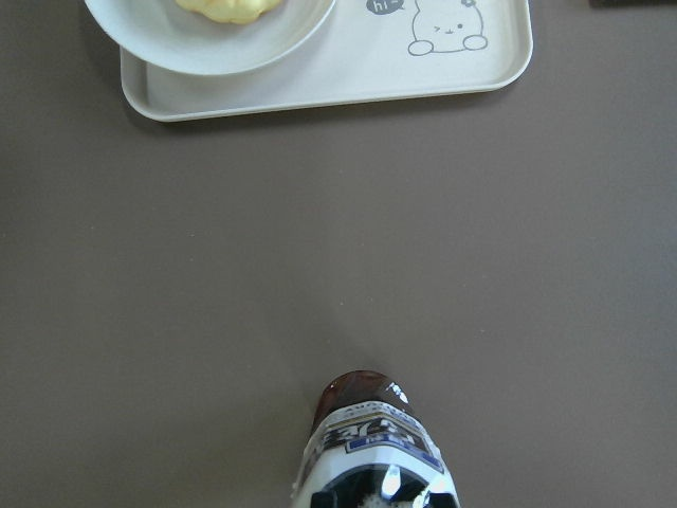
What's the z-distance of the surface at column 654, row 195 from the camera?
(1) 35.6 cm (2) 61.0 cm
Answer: 1
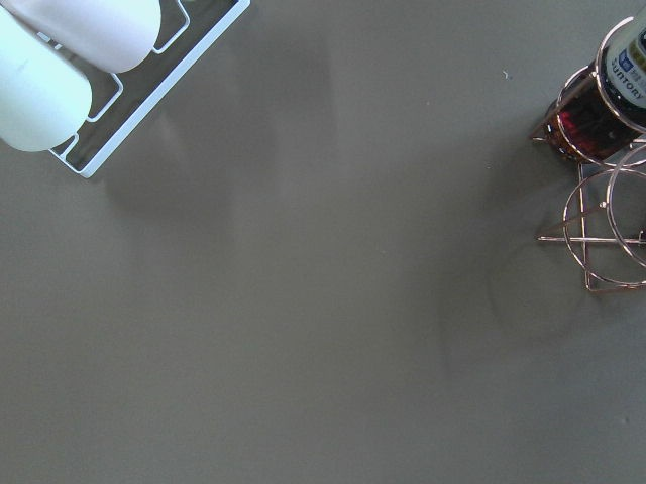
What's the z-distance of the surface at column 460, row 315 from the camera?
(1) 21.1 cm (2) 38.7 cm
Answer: 2
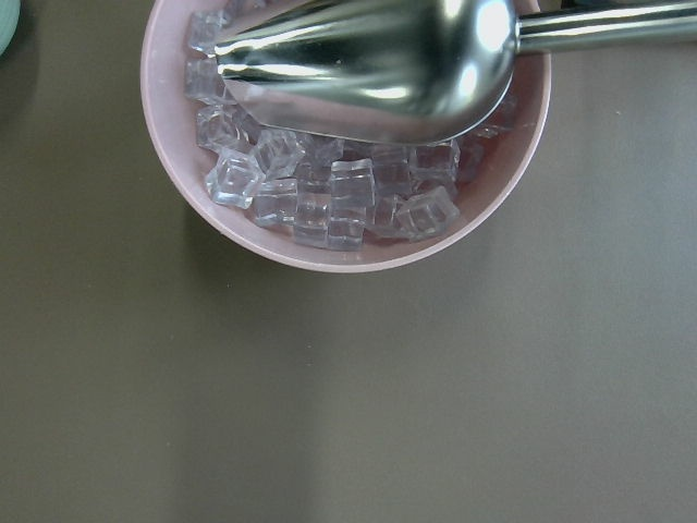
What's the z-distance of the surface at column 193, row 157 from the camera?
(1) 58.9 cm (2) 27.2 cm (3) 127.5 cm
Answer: 2
